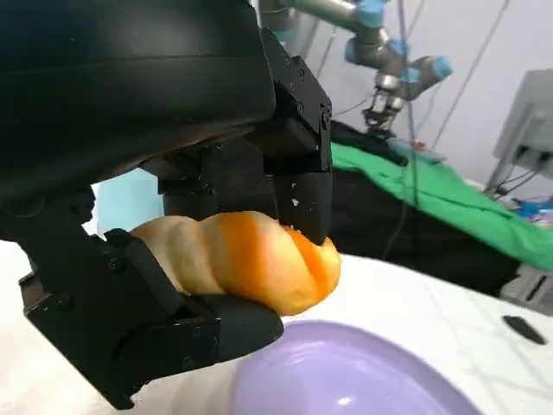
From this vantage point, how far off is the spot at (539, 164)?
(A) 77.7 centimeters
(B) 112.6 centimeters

(B)

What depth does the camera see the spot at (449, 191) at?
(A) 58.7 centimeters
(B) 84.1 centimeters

(B)

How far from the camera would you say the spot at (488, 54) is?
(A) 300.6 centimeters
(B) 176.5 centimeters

(B)

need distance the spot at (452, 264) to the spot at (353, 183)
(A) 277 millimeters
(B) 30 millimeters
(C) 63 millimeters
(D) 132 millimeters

(A)

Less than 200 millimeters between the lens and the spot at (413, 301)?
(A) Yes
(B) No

(B)

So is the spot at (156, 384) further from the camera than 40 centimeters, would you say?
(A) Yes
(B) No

(B)

